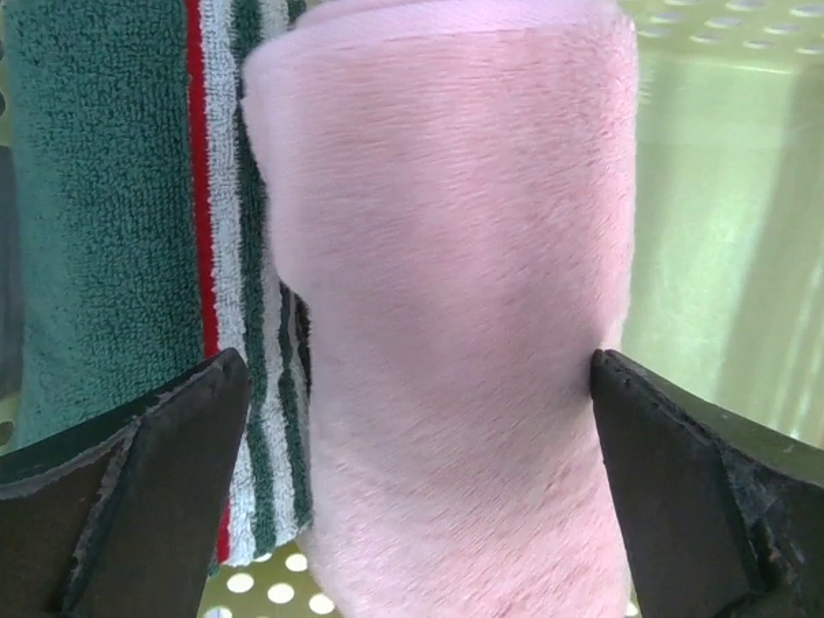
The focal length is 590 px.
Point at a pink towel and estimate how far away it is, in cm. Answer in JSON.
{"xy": [443, 99], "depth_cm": 12.0}
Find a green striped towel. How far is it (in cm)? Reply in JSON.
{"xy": [153, 286], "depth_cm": 15.7}
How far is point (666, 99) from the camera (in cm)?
19.1
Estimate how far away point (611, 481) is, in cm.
13.4
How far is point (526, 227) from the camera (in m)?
0.130
